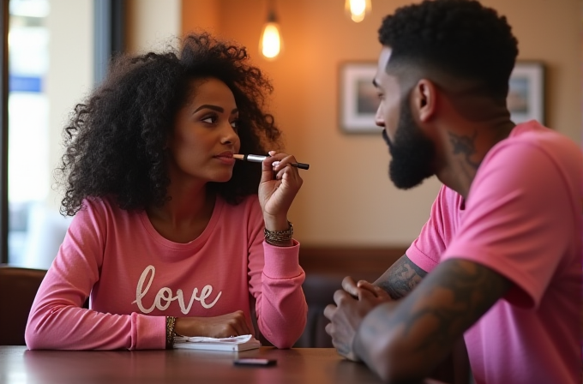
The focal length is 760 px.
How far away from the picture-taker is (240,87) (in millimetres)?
2164

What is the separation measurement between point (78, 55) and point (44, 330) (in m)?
2.31

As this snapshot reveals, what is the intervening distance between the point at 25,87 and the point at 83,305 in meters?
1.68

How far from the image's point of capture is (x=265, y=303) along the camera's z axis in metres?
1.80

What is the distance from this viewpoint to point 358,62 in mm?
4473

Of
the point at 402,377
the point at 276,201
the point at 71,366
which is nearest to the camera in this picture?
the point at 402,377

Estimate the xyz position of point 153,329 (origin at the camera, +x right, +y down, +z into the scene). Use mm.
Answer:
(-290, 289, 1585)

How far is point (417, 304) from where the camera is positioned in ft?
3.55

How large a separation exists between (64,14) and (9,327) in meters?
2.08

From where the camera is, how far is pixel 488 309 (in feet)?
3.58

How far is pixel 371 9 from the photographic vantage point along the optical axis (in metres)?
4.47

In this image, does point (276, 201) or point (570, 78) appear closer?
point (276, 201)

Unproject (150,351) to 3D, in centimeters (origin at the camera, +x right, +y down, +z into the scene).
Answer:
(-29, 33, 154)

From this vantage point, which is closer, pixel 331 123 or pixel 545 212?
pixel 545 212

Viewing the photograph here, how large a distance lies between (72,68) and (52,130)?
1.10 ft

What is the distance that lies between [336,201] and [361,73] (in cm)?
78

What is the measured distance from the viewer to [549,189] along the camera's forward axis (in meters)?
1.11

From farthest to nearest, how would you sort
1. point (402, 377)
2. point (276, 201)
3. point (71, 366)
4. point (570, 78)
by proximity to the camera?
point (570, 78)
point (276, 201)
point (71, 366)
point (402, 377)

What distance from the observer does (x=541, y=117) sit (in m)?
4.44

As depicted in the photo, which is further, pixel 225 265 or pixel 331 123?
pixel 331 123

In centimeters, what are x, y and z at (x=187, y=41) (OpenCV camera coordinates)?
(-30, -43, 216)

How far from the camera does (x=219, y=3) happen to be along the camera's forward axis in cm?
453

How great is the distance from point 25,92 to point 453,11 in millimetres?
2410
